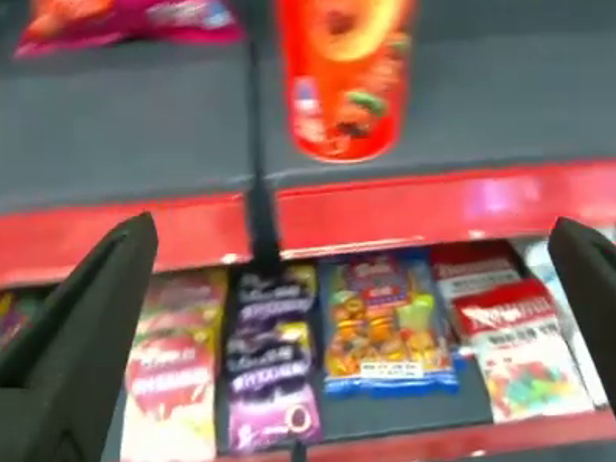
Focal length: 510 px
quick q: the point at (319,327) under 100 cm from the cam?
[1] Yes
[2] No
1
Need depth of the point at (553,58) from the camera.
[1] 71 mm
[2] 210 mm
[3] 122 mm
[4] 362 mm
4
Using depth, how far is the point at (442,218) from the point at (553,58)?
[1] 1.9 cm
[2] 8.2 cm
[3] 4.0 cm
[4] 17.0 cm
4
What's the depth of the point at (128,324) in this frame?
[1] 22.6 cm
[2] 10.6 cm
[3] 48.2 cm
2
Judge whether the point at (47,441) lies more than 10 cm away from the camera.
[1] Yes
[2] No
2
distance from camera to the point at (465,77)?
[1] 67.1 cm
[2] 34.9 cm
2
